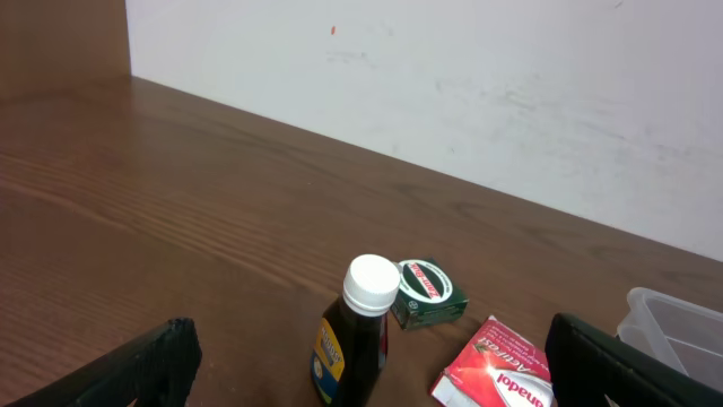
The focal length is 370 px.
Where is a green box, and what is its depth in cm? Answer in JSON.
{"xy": [430, 303], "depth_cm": 31.4}
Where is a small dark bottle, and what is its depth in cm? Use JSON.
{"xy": [350, 345], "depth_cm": 20.8}
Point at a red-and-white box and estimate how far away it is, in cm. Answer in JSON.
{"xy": [495, 377], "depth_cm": 25.5}
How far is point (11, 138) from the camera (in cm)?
41.7
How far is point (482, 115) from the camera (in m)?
0.553
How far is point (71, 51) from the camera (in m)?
0.544
